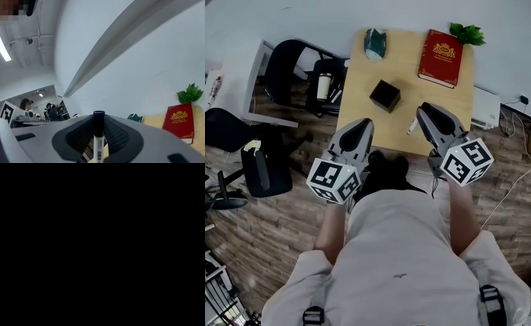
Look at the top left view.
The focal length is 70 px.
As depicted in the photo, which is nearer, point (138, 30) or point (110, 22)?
point (110, 22)

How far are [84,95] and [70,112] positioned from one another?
5.791 ft

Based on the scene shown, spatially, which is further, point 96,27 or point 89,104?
point 89,104

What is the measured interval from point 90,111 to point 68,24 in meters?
1.630

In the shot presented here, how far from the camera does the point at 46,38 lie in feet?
4.828

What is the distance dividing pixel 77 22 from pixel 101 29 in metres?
0.466

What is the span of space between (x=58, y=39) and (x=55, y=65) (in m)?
1.084

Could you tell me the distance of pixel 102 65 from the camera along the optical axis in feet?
2.505

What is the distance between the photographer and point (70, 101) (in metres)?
2.374

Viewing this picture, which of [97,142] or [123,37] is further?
[123,37]

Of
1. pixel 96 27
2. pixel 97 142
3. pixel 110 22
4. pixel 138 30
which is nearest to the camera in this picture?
pixel 97 142

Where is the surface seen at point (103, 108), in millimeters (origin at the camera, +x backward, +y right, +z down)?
(-963, 26, 400)

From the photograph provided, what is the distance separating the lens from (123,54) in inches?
21.78

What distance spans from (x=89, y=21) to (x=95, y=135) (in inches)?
30.56

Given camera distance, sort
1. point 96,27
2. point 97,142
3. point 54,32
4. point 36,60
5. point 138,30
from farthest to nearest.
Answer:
1. point 36,60
2. point 54,32
3. point 96,27
4. point 138,30
5. point 97,142

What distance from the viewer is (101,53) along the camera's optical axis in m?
0.730

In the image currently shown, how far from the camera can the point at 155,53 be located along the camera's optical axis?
387mm

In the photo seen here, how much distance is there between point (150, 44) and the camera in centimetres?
39.0

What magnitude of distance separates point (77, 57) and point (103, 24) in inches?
19.93

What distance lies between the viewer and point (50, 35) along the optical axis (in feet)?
4.763

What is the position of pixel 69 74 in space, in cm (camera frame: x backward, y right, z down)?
(-117.7, -61.6, -13.6)

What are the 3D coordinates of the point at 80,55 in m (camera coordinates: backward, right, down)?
(-0.737, -0.253, -0.311)

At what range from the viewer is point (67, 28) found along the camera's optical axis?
0.833m
